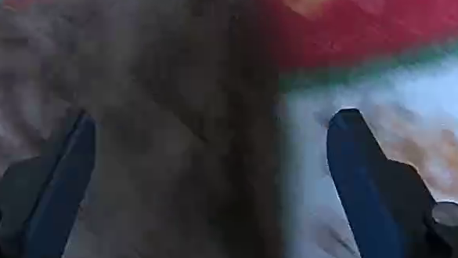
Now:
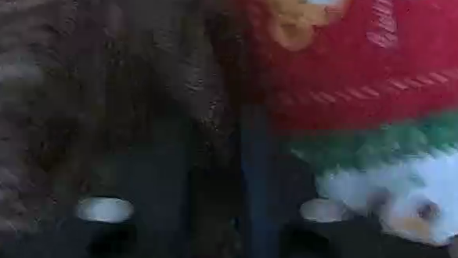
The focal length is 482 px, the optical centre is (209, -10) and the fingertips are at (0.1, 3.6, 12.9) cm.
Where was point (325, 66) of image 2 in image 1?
[326, 27]
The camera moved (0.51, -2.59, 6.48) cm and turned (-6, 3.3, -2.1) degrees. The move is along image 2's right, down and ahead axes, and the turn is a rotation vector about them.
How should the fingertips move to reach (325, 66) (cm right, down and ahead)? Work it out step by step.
Match in image 1: (326, 27)
Lens distortion: small
Without the rotation = (326, 27) rotated by (6, -3.3, 2.1) degrees = (296, -20)
Shift in y = -20 - 66 = -86 px
Pixels from centre = -20 - (-10) = -10 px
Depth = (focal length * move down - pixels from centre * move ahead) / shift = (482 * (-2.59) - (-10) * 6.48) / (-86) = (-1248.38 - (-64.8)) / (-86) = -1183.58 / (-86) = 13.8 cm
Right of the camera = (x - centre x) * depth / focal length = (325 - 209) * 13.8 / 482 = 3.3 cm
Down from the camera = (y - centre y) * depth / focal length = (66 - (-10)) * 13.8 / 482 = 2.2 cm
Offset = (right, down, depth) - fingertips = (3.3, 2.2, 13.8) - (0.1, 3.6, 12.9) = (3.2, -1.4, 0.9) cm
Between the fingers? maybe
